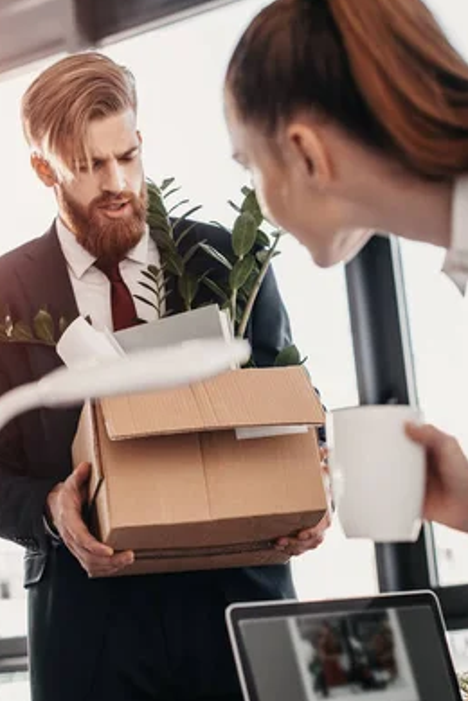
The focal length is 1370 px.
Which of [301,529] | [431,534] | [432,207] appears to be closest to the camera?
[432,207]

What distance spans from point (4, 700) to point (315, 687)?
9.66ft

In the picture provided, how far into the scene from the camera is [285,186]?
1.23 meters

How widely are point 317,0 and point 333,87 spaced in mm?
90

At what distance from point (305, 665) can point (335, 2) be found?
65 centimetres

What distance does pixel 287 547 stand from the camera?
6.36 feet

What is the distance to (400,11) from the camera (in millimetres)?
1144

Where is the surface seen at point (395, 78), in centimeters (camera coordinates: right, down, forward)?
(13, -22, 112)

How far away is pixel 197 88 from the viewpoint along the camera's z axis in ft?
13.1

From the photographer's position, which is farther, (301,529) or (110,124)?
(110,124)

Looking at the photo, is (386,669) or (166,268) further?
(166,268)

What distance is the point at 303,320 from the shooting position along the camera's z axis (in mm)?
3710

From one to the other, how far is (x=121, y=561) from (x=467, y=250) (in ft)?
2.75

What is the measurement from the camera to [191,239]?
221cm

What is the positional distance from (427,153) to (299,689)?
552mm

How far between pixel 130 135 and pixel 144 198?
13cm

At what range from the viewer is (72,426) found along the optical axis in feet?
7.00

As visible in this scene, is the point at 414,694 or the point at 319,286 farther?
the point at 319,286

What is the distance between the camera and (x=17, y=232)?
430cm

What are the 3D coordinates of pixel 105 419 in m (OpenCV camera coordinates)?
(-0.16, 0.09, 1.76)

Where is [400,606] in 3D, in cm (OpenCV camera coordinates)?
(19, 29, 153)

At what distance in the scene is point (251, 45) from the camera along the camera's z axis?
1220 mm

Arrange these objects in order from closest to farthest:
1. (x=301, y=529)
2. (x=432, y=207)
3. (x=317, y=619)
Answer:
(x=432, y=207) → (x=317, y=619) → (x=301, y=529)
